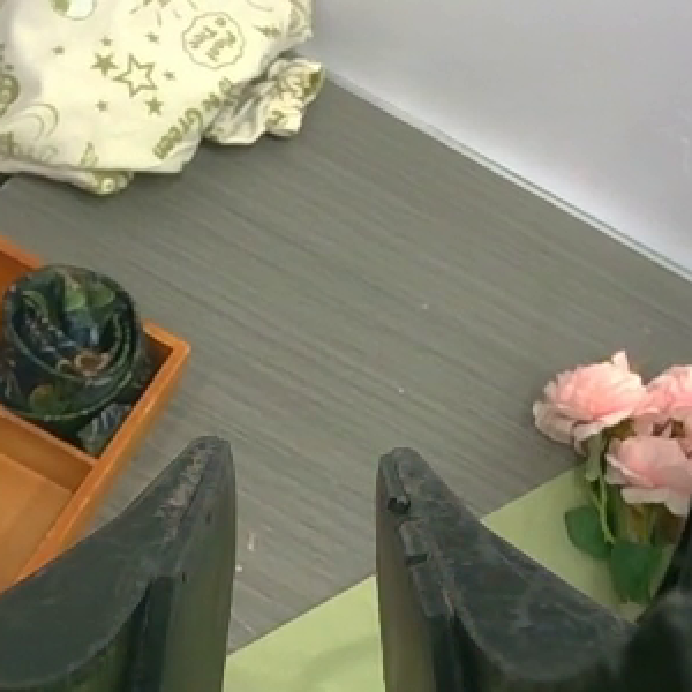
**Question:** How wide should I open the fingers to get around the ribbon near (68,363)?
A) 0.080 meters B) 0.287 meters C) 0.151 meters
**Answer:** A) 0.080 meters

**Question:** Estimate how far the ribbon near (68,363) lies from the bouquet near (658,432) in the physical scene.
A) 0.622 meters B) 1.149 meters C) 0.182 meters D) 0.336 meters
**Answer:** D) 0.336 meters

**Question:** How far away from the viewer does the ribbon near (68,363) sit?
A) 0.228 meters B) 0.484 meters
**Answer:** B) 0.484 meters

